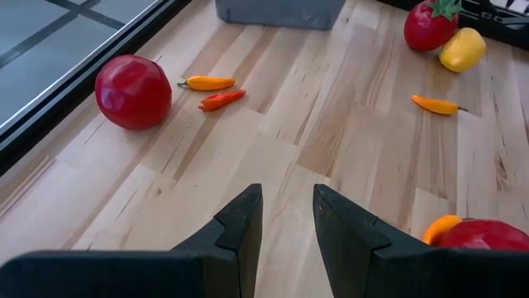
A person facing the same way as the camera: which side of the round red fruit at pixel (x=133, y=91) is the red pepper at pixel (x=221, y=100) on for them, right or left?
[A] right
[B] left
[A] right
If this photo were flipped vertically, would the round red fruit at pixel (x=133, y=91) appear on the left or right side of the gripper?
[A] left
[B] right
[A] left
To bring the red pepper at pixel (x=221, y=100) within the gripper's grasp, should the gripper travel toward the camera image's right side?
[A] yes
[B] no
[B] no
